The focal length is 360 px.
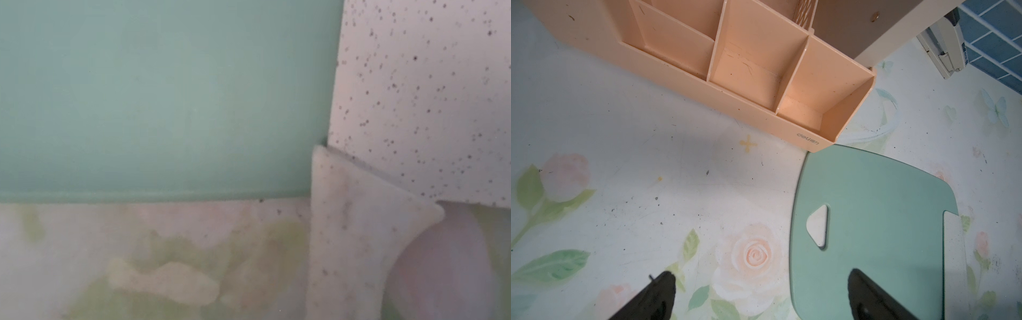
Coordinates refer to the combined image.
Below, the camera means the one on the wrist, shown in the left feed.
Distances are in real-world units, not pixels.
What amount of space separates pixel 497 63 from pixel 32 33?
0.432 ft

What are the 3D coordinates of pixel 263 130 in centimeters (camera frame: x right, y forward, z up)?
(0.3, 10.4, 0.7)

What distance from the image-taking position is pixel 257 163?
0.104 meters

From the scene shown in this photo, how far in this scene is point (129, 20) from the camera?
111mm

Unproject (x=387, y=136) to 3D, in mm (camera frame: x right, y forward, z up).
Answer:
(39, 102, 6)

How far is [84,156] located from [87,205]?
0.013m

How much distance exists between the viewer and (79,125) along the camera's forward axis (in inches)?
4.31

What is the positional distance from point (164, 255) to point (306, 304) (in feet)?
0.138

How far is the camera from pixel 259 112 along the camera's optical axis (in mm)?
105

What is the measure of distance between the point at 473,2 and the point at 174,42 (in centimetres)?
9.0

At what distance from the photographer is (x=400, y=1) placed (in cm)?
10.7

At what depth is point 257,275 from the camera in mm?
102

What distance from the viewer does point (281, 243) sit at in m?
0.102

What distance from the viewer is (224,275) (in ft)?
0.338
